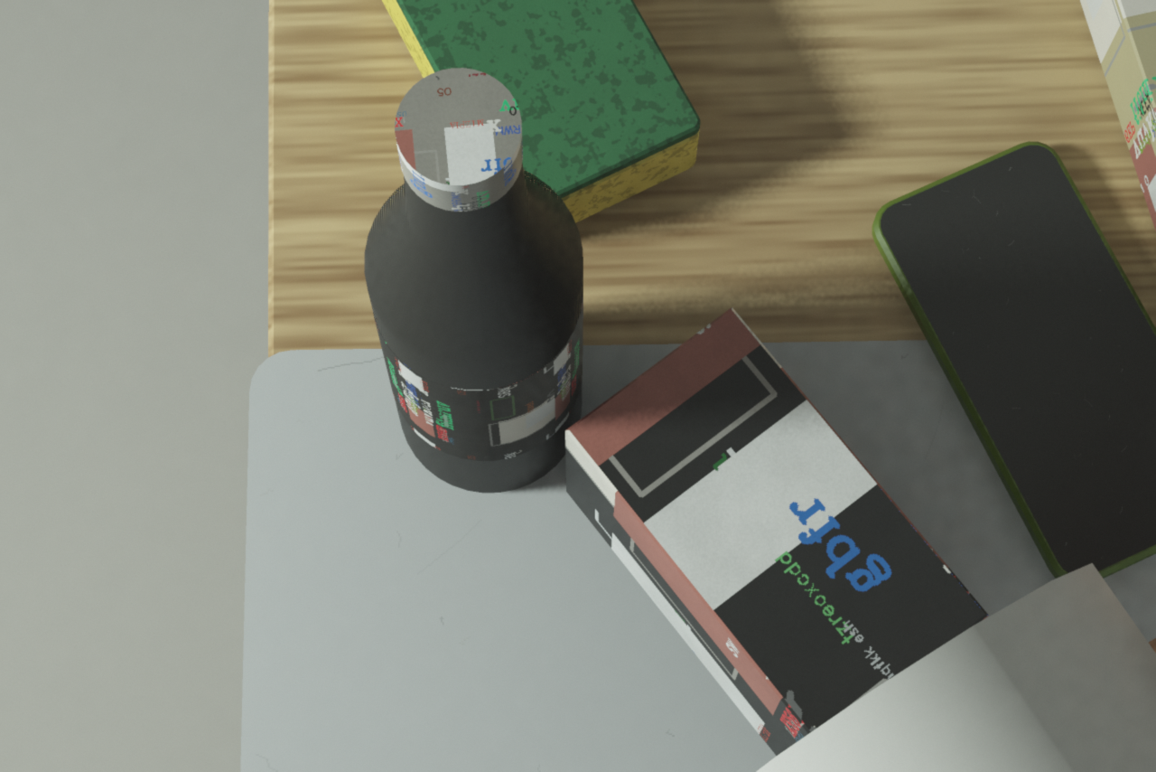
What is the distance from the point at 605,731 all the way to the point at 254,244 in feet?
3.366

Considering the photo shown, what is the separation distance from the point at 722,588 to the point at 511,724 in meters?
0.101

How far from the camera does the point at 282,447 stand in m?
0.786

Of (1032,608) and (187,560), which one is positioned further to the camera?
(187,560)

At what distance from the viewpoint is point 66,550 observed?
1.668 metres

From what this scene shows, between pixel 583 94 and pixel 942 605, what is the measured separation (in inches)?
8.20

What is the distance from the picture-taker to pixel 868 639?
693mm

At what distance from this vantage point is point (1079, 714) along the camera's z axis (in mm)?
378

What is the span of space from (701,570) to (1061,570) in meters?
0.136

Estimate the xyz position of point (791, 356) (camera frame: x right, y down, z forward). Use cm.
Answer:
(7.0, -1.0, 79.5)

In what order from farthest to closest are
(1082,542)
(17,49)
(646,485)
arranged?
(17,49) → (1082,542) → (646,485)

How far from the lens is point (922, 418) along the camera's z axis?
0.789 m

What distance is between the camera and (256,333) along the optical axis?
67.48 inches

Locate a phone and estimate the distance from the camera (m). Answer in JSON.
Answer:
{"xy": [1038, 348], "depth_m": 0.787}

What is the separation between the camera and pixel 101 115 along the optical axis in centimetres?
176.3

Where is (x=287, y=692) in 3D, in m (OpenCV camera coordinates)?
(-0.092, 0.097, 0.762)

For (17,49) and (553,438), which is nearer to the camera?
(553,438)

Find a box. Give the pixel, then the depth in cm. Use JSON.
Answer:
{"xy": [760, 533], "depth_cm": 70.2}

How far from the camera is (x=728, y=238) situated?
0.807 m
